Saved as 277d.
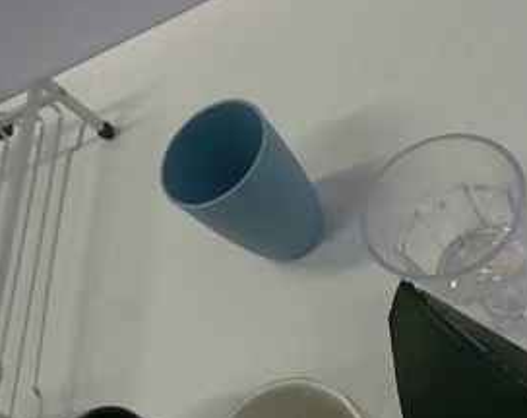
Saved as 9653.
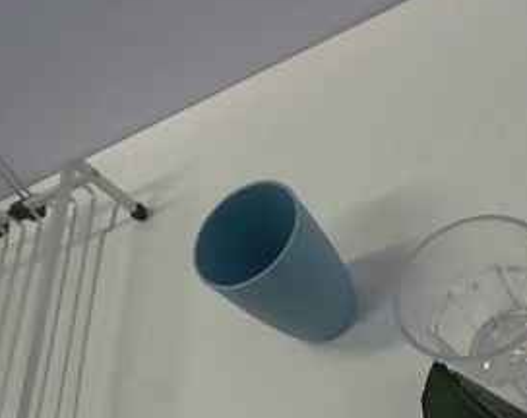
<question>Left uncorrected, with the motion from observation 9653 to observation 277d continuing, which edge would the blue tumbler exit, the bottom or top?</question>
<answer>Top</answer>
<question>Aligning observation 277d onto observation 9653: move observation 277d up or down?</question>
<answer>Down</answer>
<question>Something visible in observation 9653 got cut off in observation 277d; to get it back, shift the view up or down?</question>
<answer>Up</answer>
